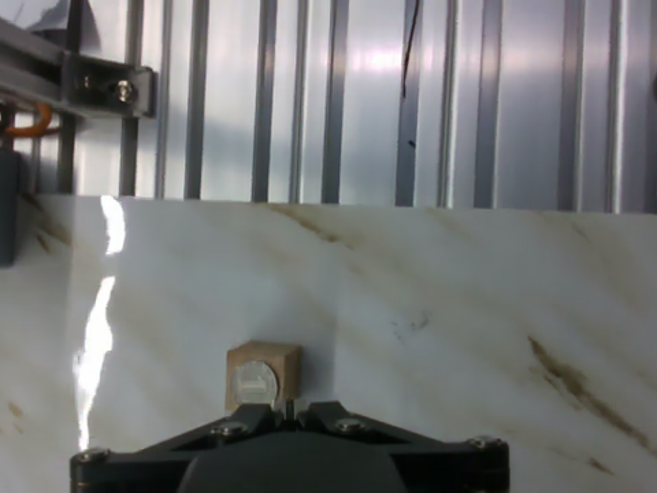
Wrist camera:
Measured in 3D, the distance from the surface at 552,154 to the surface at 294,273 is 15 cm.
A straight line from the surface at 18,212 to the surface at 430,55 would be 26 cm long.
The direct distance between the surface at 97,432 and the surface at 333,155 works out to 21 cm.
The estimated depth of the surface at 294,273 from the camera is 34 cm.
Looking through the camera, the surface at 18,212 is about 36 cm away.
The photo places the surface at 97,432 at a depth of 36 cm.
